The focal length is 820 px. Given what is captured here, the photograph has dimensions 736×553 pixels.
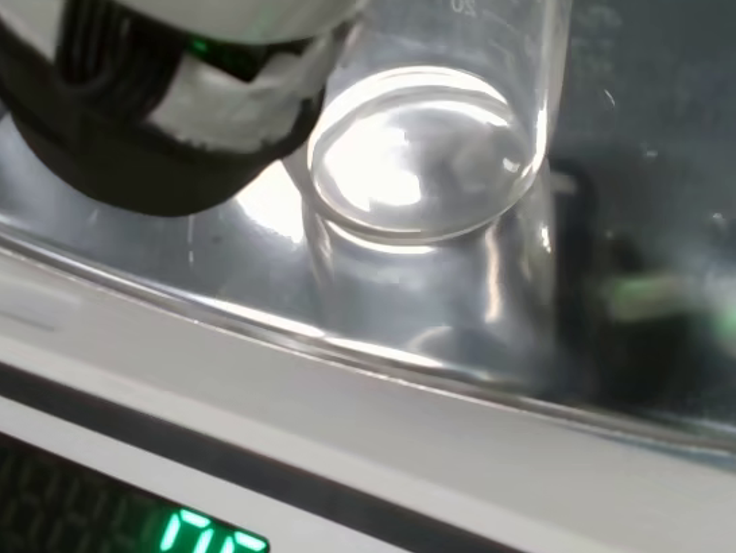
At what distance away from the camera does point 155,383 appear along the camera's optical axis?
0.154 metres

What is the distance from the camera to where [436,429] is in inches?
5.35

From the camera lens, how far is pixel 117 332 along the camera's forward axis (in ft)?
0.522

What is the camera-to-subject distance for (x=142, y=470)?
15.1cm

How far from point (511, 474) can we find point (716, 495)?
1.17 inches

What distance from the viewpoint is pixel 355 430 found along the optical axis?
140mm

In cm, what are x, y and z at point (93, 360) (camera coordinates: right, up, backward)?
(-5.3, -1.6, -15.9)

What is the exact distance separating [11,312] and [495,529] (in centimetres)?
10.5

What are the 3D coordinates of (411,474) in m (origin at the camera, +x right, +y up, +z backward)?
(0.007, -0.032, -0.135)

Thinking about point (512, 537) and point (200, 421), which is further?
point (200, 421)

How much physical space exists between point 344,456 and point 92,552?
52 mm

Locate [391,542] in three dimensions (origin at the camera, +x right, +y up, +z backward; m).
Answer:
(0.004, -0.043, -0.134)

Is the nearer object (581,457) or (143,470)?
(581,457)

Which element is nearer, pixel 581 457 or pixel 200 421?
pixel 581 457

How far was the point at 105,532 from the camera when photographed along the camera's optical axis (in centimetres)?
15.2

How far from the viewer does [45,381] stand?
161 millimetres

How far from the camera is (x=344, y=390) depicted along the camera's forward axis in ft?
0.467

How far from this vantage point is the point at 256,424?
14.5cm

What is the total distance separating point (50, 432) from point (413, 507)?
0.073 meters

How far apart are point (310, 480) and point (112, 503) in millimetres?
40

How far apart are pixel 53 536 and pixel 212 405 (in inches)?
1.60
